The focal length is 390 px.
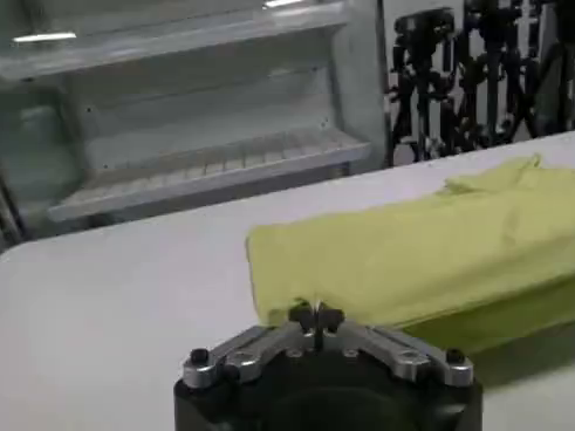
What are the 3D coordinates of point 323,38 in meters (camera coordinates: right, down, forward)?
(0.124, -0.602, 1.316)

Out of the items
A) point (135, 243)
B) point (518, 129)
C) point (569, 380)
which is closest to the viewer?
point (569, 380)

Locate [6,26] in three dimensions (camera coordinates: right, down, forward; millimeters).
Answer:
(-765, -515, 1061)

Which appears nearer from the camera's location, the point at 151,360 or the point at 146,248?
the point at 151,360

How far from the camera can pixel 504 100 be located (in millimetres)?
1375

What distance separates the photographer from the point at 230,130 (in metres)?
1.392

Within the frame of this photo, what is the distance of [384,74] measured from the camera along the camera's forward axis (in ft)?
3.111

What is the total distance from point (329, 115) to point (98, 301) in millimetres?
1161

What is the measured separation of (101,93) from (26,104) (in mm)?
256

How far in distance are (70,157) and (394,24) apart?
3.856 ft

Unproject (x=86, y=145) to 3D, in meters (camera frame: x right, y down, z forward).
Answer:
(-0.691, -0.239, 1.331)

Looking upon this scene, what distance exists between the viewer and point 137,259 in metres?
0.492

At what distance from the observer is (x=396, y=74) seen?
4.346ft

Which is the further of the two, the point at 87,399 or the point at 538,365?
the point at 87,399

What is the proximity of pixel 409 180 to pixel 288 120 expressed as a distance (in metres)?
0.884

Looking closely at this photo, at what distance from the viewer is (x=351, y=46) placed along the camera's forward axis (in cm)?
111.0

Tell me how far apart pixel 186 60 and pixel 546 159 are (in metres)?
1.107

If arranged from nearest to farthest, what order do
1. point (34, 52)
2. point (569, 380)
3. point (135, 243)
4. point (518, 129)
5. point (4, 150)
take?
point (569, 380) < point (135, 243) < point (4, 150) < point (34, 52) < point (518, 129)

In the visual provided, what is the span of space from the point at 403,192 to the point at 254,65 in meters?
0.956

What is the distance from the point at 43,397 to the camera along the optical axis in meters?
0.285

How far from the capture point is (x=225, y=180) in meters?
1.073

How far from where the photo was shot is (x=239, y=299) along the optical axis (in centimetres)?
36.6

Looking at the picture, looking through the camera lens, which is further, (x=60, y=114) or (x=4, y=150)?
(x=60, y=114)
